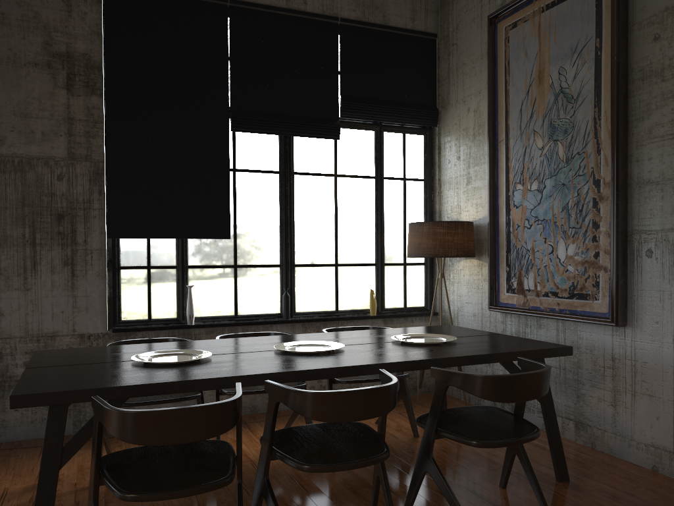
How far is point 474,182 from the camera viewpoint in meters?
6.58

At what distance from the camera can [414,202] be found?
7176mm

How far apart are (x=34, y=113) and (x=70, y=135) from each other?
35 centimetres

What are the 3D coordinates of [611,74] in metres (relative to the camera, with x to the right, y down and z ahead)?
(2.20, -1.58, 4.68)

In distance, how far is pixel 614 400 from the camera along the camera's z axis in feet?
16.0

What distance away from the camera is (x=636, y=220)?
4.64 metres

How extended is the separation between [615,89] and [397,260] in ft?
10.3

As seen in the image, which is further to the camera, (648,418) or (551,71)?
(551,71)

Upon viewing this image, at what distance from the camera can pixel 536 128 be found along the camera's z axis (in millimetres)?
5568

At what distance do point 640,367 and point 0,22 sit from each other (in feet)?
20.7

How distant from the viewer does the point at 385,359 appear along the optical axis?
387 cm

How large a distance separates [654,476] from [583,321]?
4.25 feet

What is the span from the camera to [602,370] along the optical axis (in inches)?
196

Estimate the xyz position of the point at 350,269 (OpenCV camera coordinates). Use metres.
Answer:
(0.16, -0.02, 6.85)

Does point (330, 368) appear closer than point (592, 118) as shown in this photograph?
Yes

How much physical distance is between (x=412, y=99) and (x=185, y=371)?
4.80m

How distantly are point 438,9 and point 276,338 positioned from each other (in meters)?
4.70

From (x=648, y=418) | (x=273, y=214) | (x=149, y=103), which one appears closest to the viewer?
(x=648, y=418)

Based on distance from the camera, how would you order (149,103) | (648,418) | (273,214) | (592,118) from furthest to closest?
(273,214) → (149,103) → (592,118) → (648,418)

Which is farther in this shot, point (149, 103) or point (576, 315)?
point (149, 103)

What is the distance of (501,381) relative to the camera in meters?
3.38

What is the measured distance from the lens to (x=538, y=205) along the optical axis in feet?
18.2

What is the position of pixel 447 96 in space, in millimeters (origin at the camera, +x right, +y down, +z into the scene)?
(1330, -2112, 7035)
